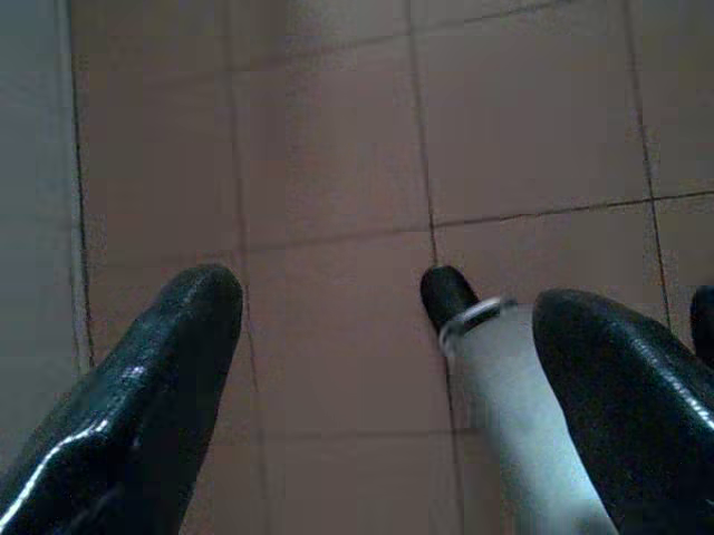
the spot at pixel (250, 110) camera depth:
701 mm
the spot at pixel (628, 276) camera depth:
614 mm
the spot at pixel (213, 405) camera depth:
86 mm
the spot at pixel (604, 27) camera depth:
620 mm
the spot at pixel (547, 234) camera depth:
632 mm
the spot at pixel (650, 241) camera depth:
609 mm
